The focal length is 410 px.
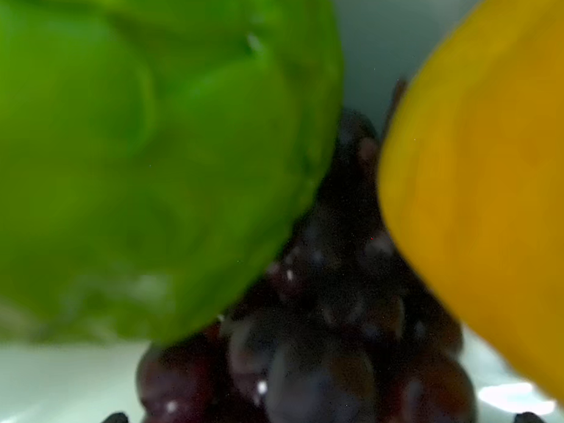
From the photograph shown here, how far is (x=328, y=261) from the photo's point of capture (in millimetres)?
74

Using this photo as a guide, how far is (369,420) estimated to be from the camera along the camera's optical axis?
0.06 metres

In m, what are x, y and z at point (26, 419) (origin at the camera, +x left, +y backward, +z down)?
(0.062, -0.110, 0.048)

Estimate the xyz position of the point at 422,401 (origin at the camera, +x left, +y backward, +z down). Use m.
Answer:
(-0.024, -0.067, 0.030)

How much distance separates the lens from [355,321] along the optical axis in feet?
0.23

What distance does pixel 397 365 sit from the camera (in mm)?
71

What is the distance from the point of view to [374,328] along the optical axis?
0.07 meters

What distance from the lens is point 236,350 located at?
8.0 cm

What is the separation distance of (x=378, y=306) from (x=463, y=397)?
0.066 ft

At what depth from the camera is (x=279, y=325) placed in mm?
76

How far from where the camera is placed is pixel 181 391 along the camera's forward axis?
9.0 cm

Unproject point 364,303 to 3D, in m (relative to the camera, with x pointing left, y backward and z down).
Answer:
(-0.015, -0.071, 0.015)

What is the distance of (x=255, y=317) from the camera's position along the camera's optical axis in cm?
8.1
